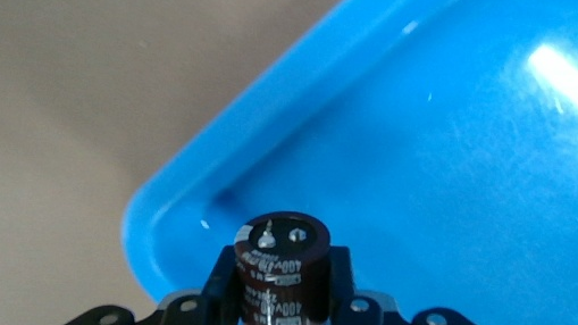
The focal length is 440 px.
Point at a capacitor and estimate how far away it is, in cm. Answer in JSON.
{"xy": [282, 247], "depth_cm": 13.3}
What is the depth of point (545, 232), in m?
0.175
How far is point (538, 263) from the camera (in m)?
0.179
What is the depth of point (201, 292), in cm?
12.8
